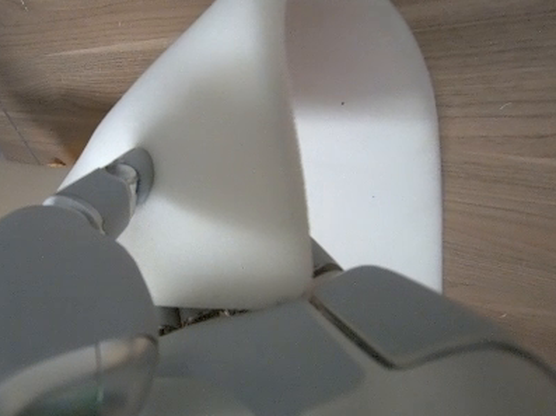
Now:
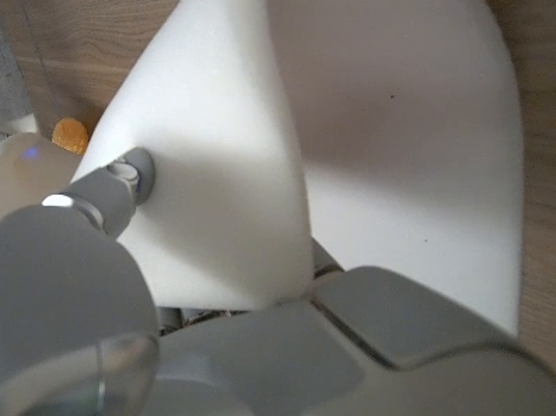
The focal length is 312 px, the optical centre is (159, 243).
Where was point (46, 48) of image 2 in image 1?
[11, 102]
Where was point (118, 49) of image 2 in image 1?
[96, 104]
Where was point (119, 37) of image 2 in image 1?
[97, 95]
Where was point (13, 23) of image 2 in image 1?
out of view
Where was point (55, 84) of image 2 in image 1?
[25, 132]
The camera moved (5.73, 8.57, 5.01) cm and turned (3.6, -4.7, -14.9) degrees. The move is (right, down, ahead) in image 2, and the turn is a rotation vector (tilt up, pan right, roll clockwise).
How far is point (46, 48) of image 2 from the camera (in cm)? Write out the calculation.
Same point in image 1: (11, 102)
Lens distortion: small, but non-square pixels can throw off triangulation
Depth ≈ 70.3 cm
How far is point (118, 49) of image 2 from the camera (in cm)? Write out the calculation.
Same point in image 1: (96, 104)
Lens distortion: small, but non-square pixels can throw off triangulation
Depth ≈ 49.3 cm
